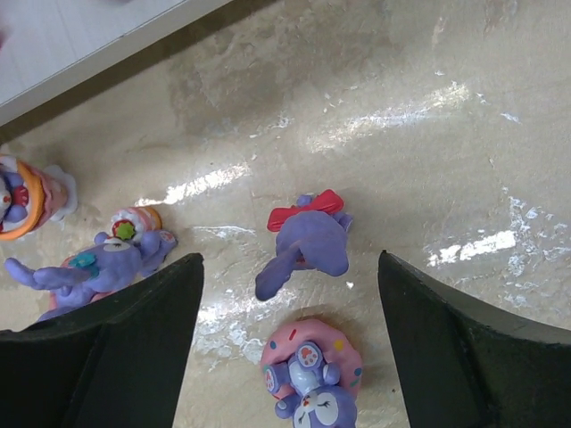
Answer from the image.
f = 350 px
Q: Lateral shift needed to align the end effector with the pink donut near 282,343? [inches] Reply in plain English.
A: It comes to 0.2 inches left.
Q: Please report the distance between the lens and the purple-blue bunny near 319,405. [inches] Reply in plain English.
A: About 7.2 inches.
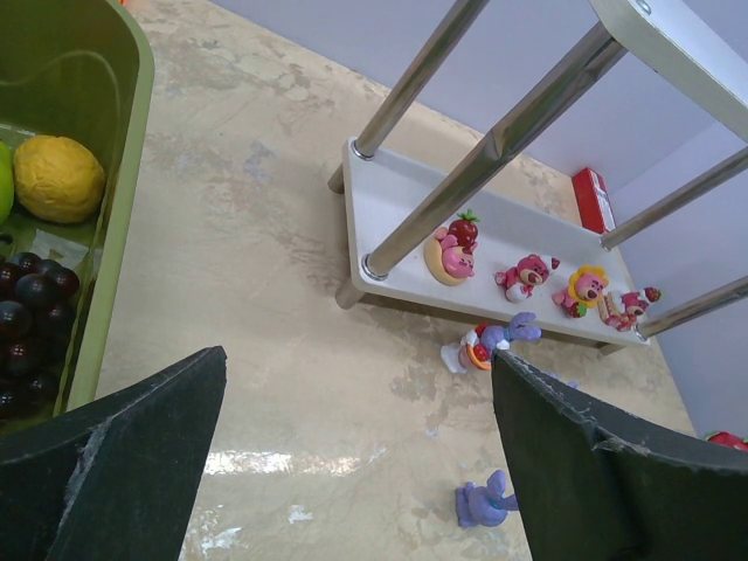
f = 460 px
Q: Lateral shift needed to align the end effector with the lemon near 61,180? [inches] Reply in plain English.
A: It comes to 8.3 inches left.
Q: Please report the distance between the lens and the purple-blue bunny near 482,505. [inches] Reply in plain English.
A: About 16.0 inches.
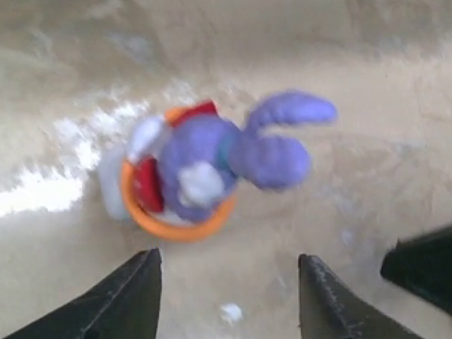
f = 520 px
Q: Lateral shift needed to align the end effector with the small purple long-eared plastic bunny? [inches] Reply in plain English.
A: It comes to 0.3 inches left.
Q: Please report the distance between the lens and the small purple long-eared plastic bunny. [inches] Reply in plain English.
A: About 6.4 inches.
